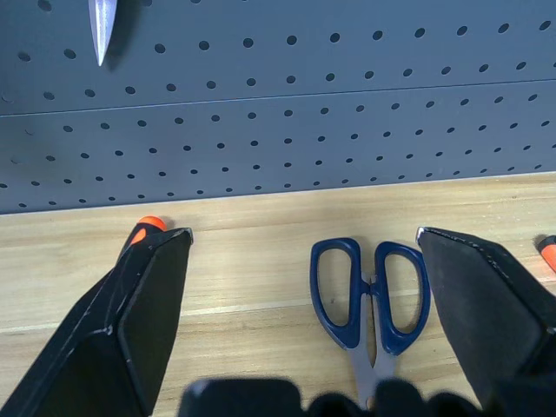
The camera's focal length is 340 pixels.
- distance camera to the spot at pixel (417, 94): 243 millimeters
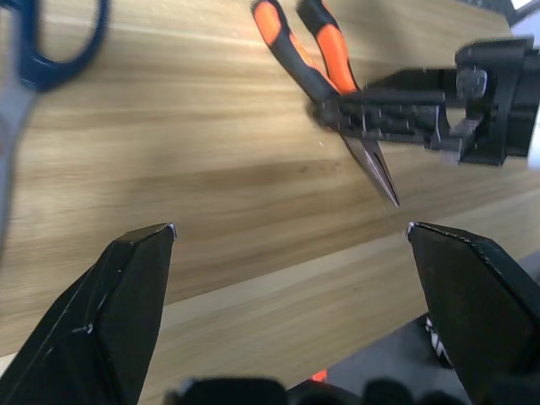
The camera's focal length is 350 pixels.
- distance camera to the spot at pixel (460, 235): 86 millimeters
